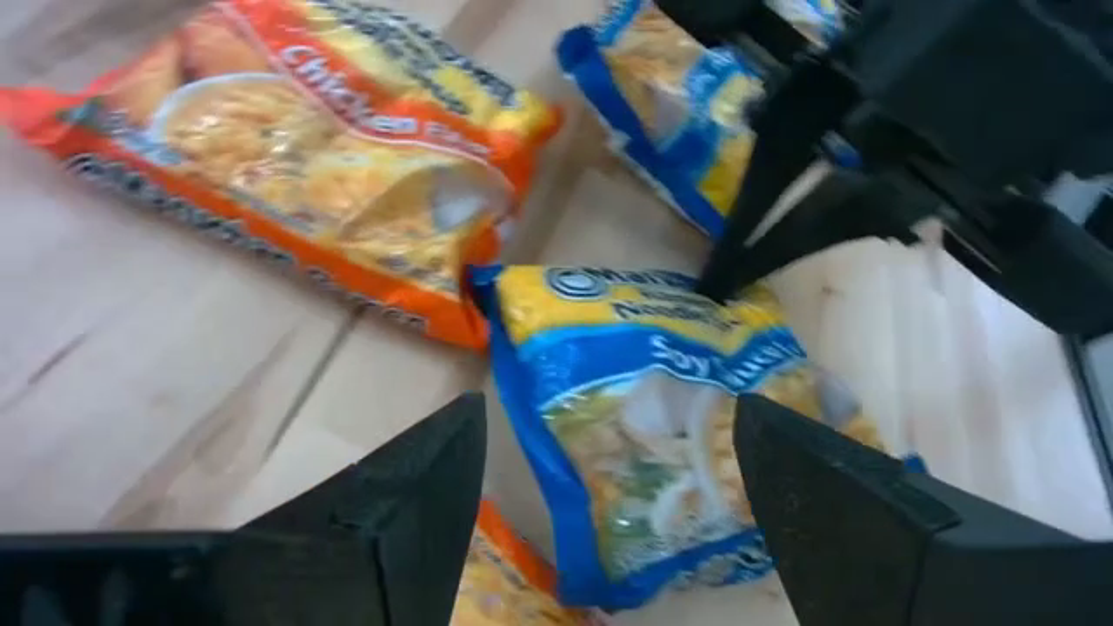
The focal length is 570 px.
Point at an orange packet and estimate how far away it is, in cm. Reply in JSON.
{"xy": [303, 129], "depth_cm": 15.9}
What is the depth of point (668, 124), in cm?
24.2
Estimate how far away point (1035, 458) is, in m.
0.283
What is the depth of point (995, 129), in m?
0.129
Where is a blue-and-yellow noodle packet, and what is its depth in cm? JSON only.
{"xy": [628, 359], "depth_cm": 16.0}
